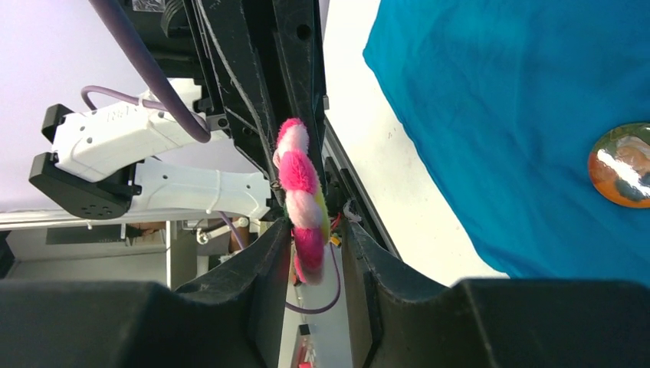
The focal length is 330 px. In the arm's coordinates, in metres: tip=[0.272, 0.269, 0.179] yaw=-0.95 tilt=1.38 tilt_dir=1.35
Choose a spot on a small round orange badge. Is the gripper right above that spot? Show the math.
Small round orange badge: pixel (619, 156)
Going straight down, the gripper lands at: (581, 210)
Gap right in the image ≈ 0.020 m
Gap up in the image ≈ 0.031 m
Image right, in the arm's axes = (cos(yaw), sin(yaw)) = (cos(-0.95), sin(-0.95)) = (0.582, -0.813)
Image up, in the arm's axes = (-sin(yaw), cos(yaw)) = (0.813, 0.582)
Move = gap right × image right + gap up × image up = 0.020 × (0.582, -0.813) + 0.031 × (0.813, 0.582) = (0.037, 0.002) m
New position = tip + move = (0.272, 0.269) + (0.037, 0.002) = (0.309, 0.271) m
Distance to move = √(0.037² + 0.002²) = 0.037 m
Lined up (within 0.02 m)? 0.037 ≥ 0.02, so no
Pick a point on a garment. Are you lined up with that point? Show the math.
Garment: pixel (513, 77)
Going straight down, the gripper lands at: (581, 210)
Gap right in the image ≈ -0.054 m
Gap up in the image ≈ 0.091 m
Image right, in the arm's axes = (cos(yaw), sin(yaw)) = (cos(-0.95), sin(-0.95)) = (0.582, -0.813)
Image up, in the arm's axes = (-sin(yaw), cos(yaw)) = (0.813, 0.582)
Move = gap right × image right + gap up × image up = -0.054 × (0.582, -0.813) + 0.091 × (0.813, 0.582) = (0.043, 0.097) m
New position = tip + move = (0.272, 0.269) + (0.043, 0.097) = (0.315, 0.366) m
Distance to move = √(0.043² + 0.097²) = 0.106 m
Lined up (within 0.02 m)? 0.106 ≥ 0.02, so no
